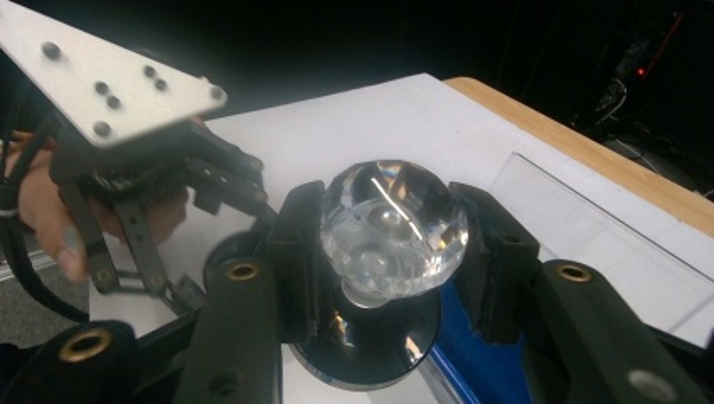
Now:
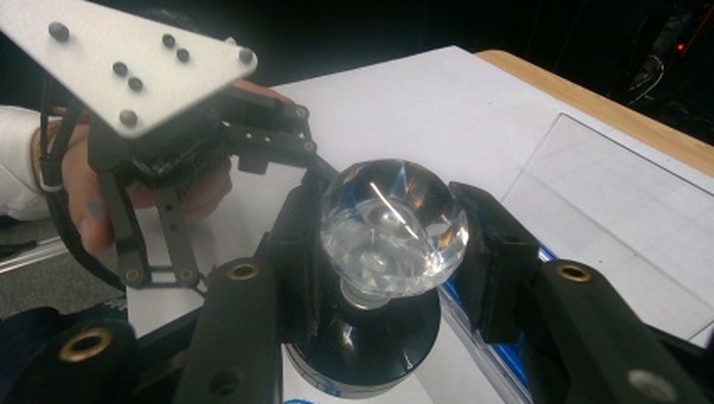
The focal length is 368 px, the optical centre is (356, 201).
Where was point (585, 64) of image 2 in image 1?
[553, 86]
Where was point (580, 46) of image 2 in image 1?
[548, 69]
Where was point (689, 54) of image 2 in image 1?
[649, 78]
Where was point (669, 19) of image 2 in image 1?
[629, 46]
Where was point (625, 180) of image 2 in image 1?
[571, 216]
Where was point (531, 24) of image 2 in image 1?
[502, 47]
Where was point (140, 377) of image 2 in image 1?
on the gripper
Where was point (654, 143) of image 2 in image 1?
[607, 172]
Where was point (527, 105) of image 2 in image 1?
[492, 133]
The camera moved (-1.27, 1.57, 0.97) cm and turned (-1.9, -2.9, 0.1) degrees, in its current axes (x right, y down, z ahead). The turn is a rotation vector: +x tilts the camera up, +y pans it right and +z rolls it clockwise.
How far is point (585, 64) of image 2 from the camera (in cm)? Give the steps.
Same point in image 1: (553, 86)
Lens distortion: small
Corrected for the turn = (553, 86) rotated by (1.9, 2.9, -0.1) degrees = (580, 68)
Parallax in x = 580 - 585 = -5 px, too small to triangulate
Estimated depth ≈ 134.0 cm
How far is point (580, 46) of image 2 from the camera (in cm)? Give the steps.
Same point in image 1: (548, 69)
Lens distortion: small
Corrected for the turn = (548, 69) rotated by (1.9, 2.9, -0.1) degrees = (575, 51)
Parallax in x = 575 - 580 = -5 px, too small to triangulate
Estimated depth ≈ 129.7 cm
